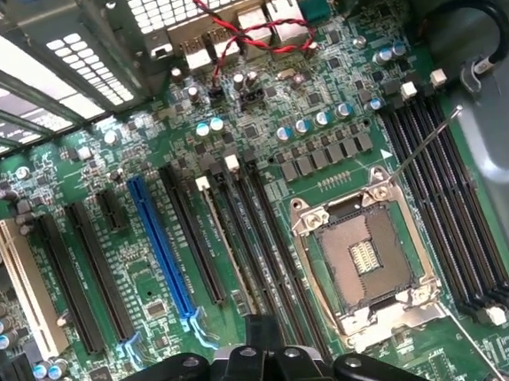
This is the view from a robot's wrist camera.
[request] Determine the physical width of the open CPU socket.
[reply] 7.9cm
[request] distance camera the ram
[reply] 22.0cm
